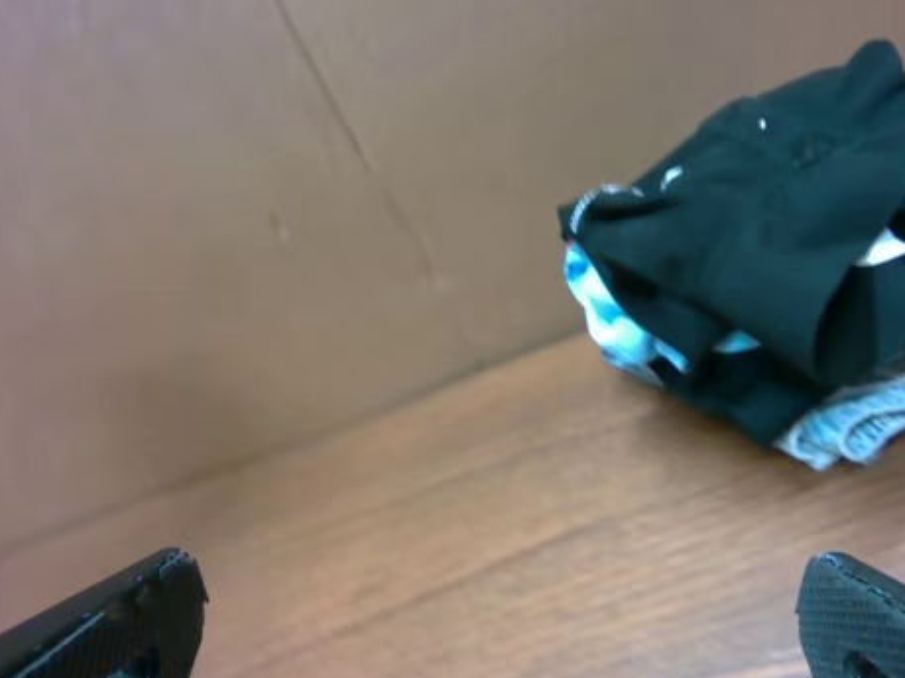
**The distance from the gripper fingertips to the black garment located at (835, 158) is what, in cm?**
approx 31.9 cm

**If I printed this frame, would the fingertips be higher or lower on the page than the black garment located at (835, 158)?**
lower

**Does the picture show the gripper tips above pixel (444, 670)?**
yes

